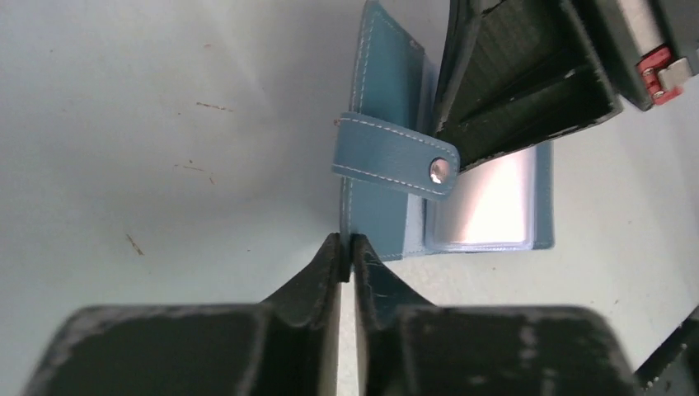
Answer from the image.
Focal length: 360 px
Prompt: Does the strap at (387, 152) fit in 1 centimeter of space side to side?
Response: No.

